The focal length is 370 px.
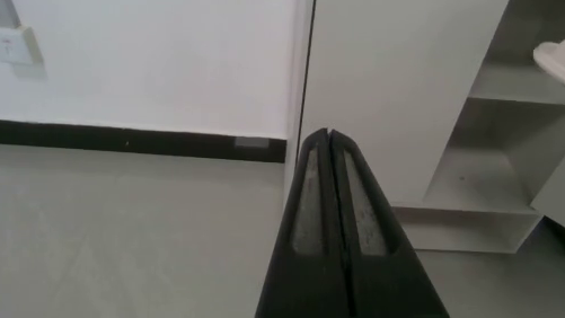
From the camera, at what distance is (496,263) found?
690 millimetres

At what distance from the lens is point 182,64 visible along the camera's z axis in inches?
27.39

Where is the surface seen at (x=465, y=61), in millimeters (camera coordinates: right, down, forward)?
(229, -122, 446)

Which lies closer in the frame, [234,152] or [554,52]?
[554,52]

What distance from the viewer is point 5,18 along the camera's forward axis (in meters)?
0.64

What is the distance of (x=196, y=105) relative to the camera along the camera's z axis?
746mm

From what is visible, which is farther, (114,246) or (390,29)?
(114,246)

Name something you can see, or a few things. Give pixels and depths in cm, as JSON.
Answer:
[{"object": "open shelves", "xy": [508, 90], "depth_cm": 54.6}]

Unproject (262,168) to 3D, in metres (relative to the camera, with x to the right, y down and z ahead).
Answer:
(-0.043, 0.020, 0.785)

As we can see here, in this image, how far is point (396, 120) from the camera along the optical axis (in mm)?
498

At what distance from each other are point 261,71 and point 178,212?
31.1 cm

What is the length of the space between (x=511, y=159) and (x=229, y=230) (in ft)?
1.83

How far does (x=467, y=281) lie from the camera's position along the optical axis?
2.150 feet

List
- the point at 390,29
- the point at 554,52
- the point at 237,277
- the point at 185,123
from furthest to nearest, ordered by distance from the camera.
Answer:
the point at 185,123 → the point at 237,277 → the point at 390,29 → the point at 554,52

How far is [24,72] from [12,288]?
0.39 metres

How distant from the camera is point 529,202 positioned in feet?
2.03

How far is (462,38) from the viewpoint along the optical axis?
0.43 metres

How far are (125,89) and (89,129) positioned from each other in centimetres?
12.4
